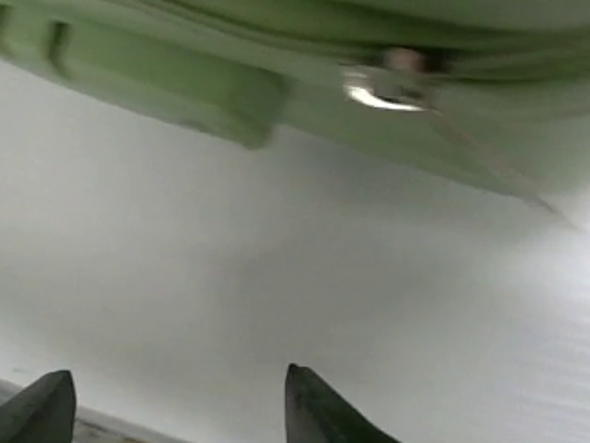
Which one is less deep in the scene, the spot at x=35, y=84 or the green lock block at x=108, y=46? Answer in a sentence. The green lock block at x=108, y=46 sits closer.
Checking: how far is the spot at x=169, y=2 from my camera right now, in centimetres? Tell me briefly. Approximately 11.9 cm.
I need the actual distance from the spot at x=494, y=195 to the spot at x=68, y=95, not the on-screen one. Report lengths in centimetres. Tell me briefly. Around 14.9 cm, point to point.
